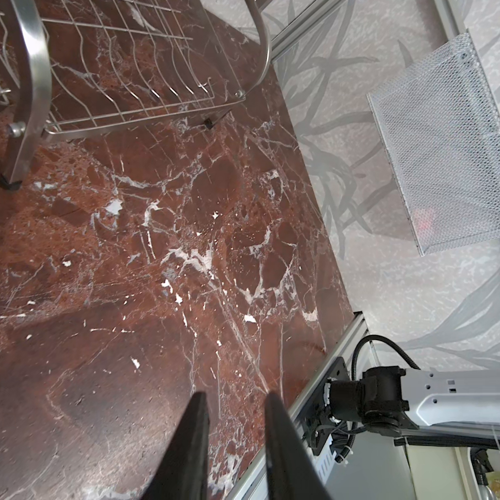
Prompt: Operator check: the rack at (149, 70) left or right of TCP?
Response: Going by the photo, left.

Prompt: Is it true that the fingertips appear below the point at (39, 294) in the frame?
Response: Yes.

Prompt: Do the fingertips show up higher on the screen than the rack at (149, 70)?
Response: No.

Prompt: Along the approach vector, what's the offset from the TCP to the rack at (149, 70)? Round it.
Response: That'd be 41cm.

